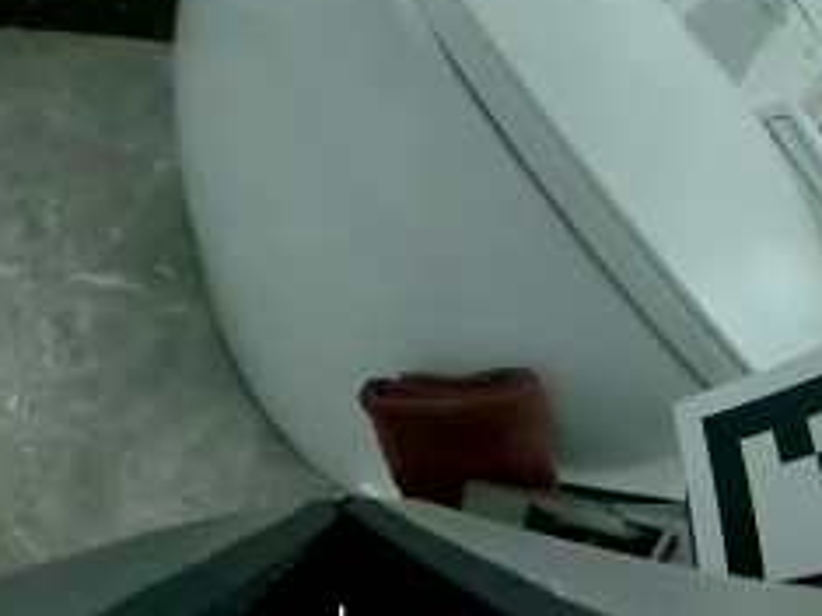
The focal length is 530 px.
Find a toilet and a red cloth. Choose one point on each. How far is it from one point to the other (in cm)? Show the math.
Toilet: at (463, 145), depth ≈ 21.8 cm
Red cloth: at (445, 435), depth ≈ 21.3 cm
Gap across the image ≈ 12.3 cm
Depth gap = 21.8 - 21.3 = 0.5 cm
Total distance = √(gap across the image² + depth gap²) = √(12.3² + 0.5²) = 12.3 cm
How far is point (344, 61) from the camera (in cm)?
26.4
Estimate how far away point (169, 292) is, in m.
0.547
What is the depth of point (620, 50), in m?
0.239
